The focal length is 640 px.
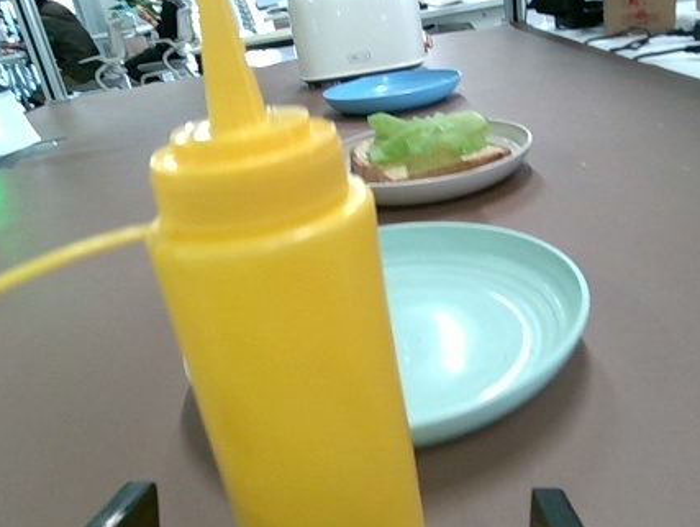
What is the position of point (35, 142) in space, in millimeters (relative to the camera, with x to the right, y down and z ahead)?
(-485, -187, 1011)

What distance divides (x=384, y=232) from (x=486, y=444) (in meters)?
0.19

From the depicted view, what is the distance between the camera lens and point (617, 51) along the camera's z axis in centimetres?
101.3

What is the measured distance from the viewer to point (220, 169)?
0.371ft

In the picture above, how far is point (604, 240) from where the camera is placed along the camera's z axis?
1.299 ft

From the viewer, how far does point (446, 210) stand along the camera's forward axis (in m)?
0.49

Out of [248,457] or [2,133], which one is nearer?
[248,457]

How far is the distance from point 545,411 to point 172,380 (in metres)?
0.19

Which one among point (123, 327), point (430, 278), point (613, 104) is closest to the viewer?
point (430, 278)

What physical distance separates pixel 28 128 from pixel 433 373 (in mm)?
928

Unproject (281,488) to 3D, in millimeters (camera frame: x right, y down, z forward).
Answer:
(-15, 48, 137)

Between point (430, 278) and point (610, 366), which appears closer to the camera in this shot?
point (610, 366)

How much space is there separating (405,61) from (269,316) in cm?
104.4

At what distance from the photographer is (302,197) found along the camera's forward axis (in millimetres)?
115

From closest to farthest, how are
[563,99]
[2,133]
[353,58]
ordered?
1. [563,99]
2. [2,133]
3. [353,58]

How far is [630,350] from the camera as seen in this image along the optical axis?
28.7 cm

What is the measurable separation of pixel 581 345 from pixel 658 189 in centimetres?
21.8

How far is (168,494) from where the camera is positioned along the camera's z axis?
257mm

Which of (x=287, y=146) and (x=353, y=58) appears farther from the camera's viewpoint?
(x=353, y=58)

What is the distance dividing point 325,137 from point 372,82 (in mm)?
919

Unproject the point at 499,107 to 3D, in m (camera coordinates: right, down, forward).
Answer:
(0.183, -0.191, 0.768)

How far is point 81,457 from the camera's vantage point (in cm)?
29.0

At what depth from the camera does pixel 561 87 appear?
0.81 m
